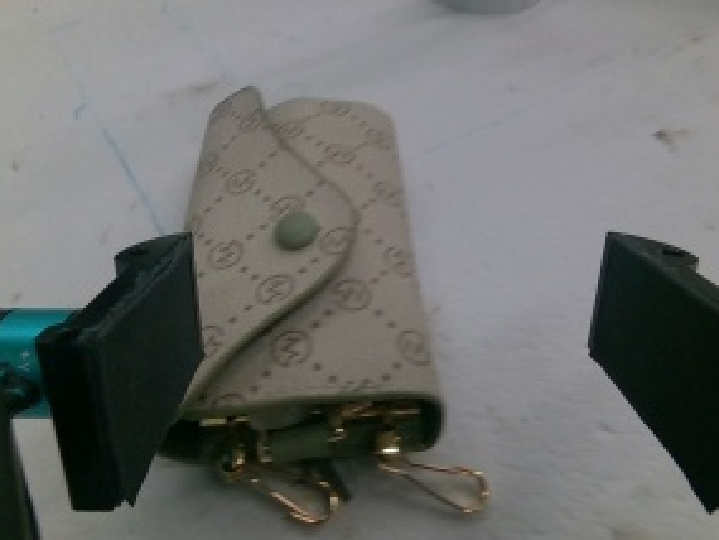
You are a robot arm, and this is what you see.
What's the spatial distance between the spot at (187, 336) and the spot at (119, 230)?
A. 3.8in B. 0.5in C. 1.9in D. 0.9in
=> A
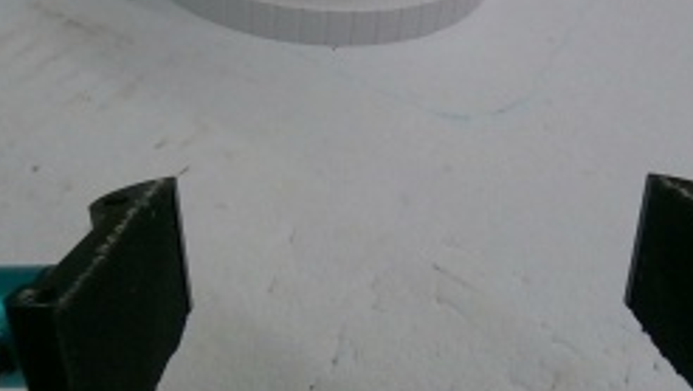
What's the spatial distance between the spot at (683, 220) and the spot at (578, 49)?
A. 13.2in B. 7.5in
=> B
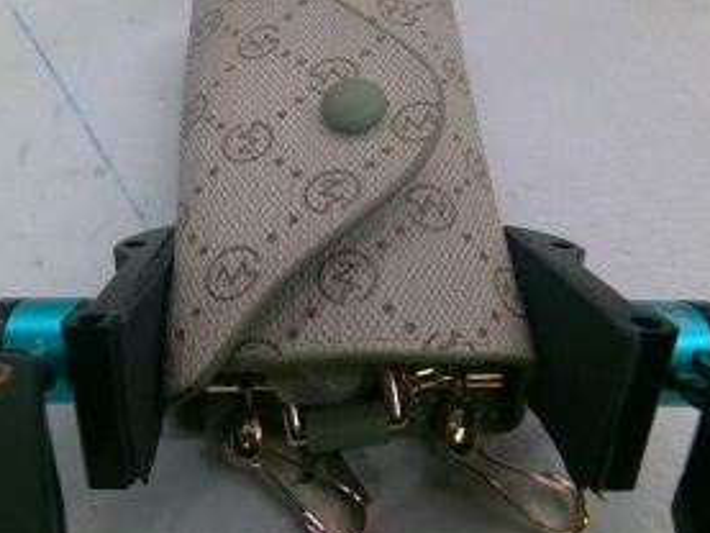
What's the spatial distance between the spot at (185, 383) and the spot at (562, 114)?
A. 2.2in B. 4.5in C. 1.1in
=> B
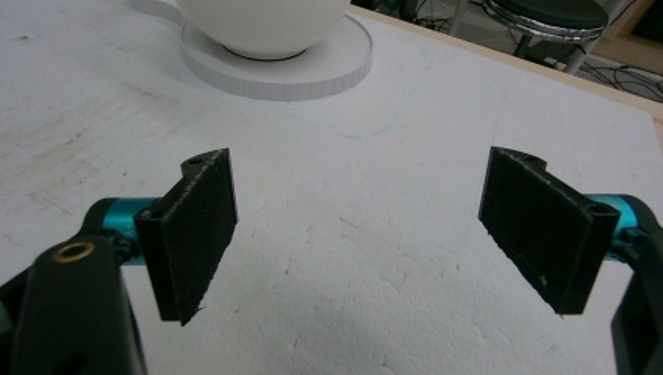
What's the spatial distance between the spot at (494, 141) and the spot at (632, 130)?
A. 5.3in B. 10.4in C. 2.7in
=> A
